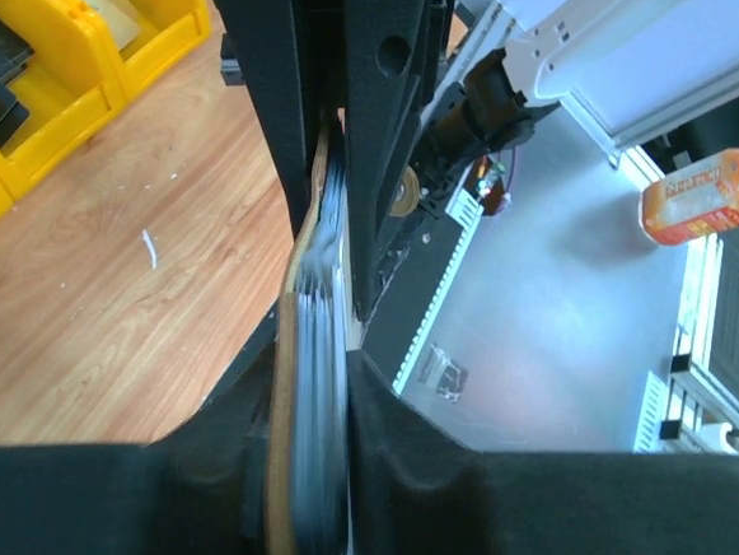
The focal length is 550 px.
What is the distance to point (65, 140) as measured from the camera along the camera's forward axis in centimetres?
38.6

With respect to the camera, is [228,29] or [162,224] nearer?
[228,29]

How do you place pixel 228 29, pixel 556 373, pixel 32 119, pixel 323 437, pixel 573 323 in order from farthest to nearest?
pixel 573 323
pixel 556 373
pixel 32 119
pixel 228 29
pixel 323 437

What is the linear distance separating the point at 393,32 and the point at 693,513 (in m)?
0.123

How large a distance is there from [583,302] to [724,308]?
8.813 ft

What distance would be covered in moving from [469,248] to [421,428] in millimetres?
568

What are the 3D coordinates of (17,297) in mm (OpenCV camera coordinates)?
(-252, 14, 369)

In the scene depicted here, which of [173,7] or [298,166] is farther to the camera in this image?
[173,7]

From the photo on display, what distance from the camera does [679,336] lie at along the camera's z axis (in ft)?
2.816

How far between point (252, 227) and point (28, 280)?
7.45 inches

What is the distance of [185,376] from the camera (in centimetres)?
42.1

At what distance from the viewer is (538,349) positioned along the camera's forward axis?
66.7 centimetres

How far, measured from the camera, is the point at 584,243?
78.5 cm

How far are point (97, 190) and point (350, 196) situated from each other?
1.138 feet

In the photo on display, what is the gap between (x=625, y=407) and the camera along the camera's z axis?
733 millimetres

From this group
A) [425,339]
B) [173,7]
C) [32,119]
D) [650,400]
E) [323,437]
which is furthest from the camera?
[650,400]

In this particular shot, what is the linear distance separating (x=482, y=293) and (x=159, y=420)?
0.384 meters

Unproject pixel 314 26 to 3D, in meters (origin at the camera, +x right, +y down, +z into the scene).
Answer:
(-0.015, -0.067, 0.146)

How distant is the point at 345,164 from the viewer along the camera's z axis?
15.8cm

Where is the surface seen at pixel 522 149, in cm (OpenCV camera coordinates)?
(20.3, -17.2, 76.5)

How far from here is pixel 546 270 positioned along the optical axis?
28.31 inches

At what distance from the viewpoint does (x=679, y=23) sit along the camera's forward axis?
76.1 centimetres

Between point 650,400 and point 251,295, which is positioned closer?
point 251,295
